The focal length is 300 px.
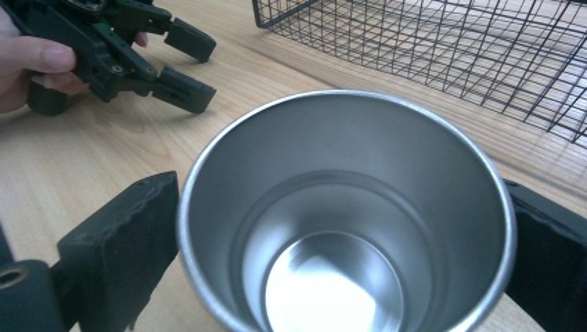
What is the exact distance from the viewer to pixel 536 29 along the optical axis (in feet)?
0.863

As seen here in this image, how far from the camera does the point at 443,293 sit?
0.275ft

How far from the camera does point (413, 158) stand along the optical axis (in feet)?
0.310

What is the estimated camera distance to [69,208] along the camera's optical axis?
18.5 centimetres

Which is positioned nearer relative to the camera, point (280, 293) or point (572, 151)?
point (280, 293)

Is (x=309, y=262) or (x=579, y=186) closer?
(x=309, y=262)

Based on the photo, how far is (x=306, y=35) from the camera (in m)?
0.298

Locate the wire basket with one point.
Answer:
(449, 47)

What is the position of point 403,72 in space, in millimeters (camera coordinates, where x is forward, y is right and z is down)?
(241, 89, -75)

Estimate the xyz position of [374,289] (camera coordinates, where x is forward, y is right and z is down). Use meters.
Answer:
(0.105, 0.029, 0.044)

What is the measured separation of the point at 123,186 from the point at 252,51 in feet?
0.563

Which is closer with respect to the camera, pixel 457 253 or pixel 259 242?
pixel 457 253

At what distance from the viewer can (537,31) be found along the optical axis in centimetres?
26.0

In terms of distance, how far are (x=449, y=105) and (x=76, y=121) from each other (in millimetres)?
289

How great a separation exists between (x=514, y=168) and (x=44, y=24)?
0.286 m

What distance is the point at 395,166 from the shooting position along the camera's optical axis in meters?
0.099

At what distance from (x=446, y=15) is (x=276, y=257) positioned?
302 millimetres

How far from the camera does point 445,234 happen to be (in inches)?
3.50

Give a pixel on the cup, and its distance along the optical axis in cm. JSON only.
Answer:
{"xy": [346, 228], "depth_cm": 12.1}
